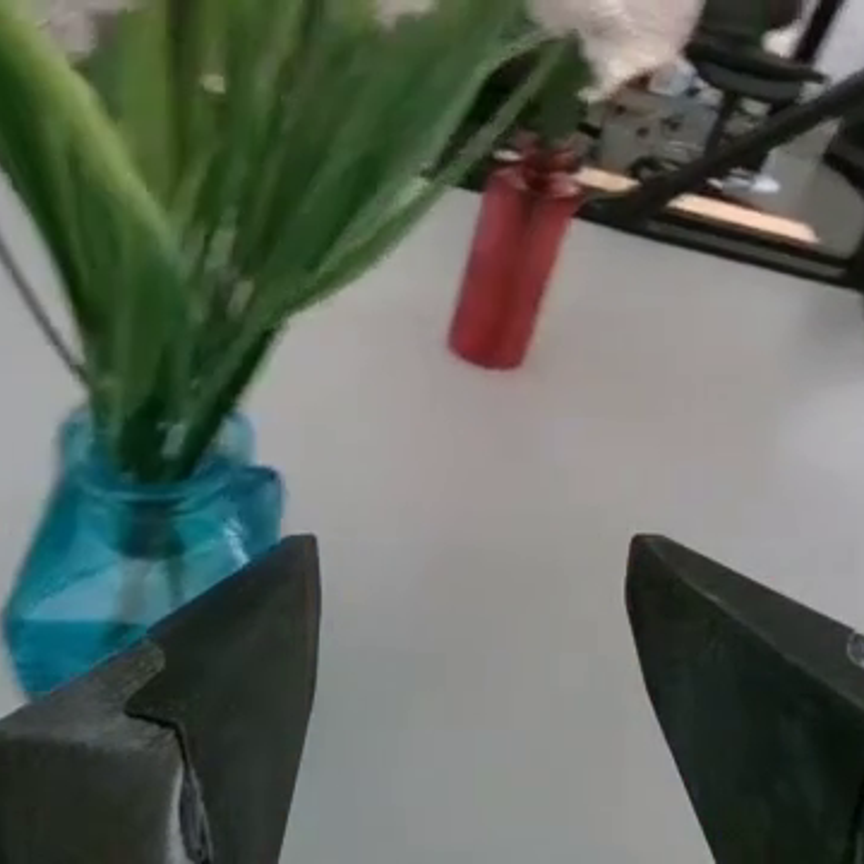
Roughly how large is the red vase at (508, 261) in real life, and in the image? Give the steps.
Physical span ≈ 12.7 cm
Opposite edges: (473, 360), (548, 150)
Span in pixels = sqrt((548 - 473)^2 + (360 - 150)^2) = 223 px
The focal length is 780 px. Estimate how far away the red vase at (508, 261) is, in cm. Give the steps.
Depth = focal length * physical span / span in pixels = 780 * 12.7 / 223 = 44.4 cm
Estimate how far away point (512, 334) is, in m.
0.466
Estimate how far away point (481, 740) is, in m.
0.288
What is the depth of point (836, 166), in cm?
414.8
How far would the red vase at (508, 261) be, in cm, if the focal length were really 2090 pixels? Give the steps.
Depth = focal length * physical span / span in pixels = 2090 * 12.7 / 223 = 119.0 cm
